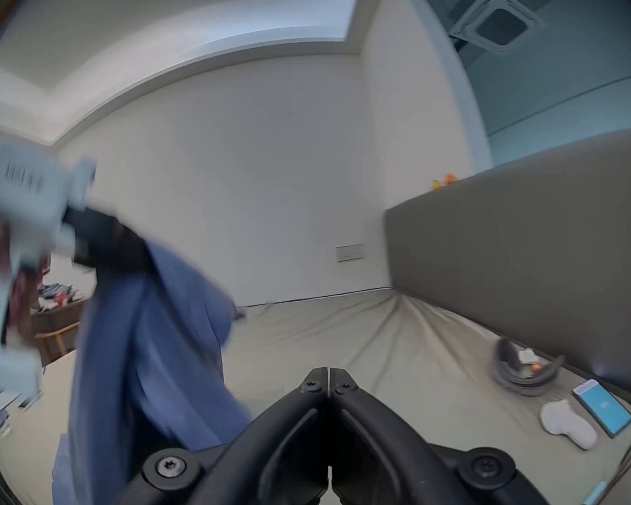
Operator: Which lies at the greater depth: the point at (346, 235) or the point at (405, 105)?
Robot: The point at (346, 235).
Operator: Find the distance between the point at (285, 137) and the camera. Give it in feet.
Robot: Around 4.6 ft.
Operator: Guess how far the point at (220, 184) is from the lens. Give it in feet.
Robot: Around 4.6 ft.
